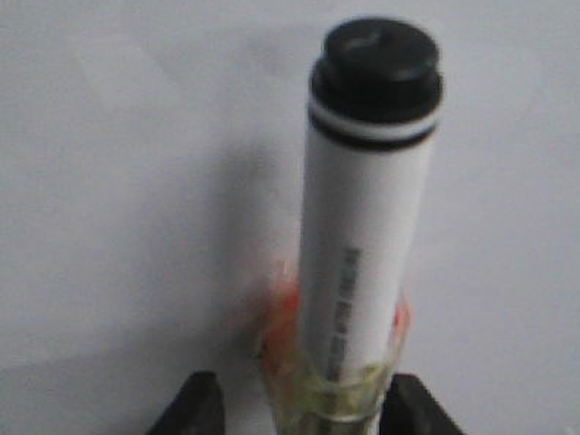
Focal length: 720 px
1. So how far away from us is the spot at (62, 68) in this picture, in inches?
3.4 inches
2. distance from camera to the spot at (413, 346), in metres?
0.165 metres
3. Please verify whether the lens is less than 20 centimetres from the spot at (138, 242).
yes
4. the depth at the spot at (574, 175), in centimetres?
13.6 centimetres
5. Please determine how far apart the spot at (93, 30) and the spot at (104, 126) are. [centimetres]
1.4 centimetres
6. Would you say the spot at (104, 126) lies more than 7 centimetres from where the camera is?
yes
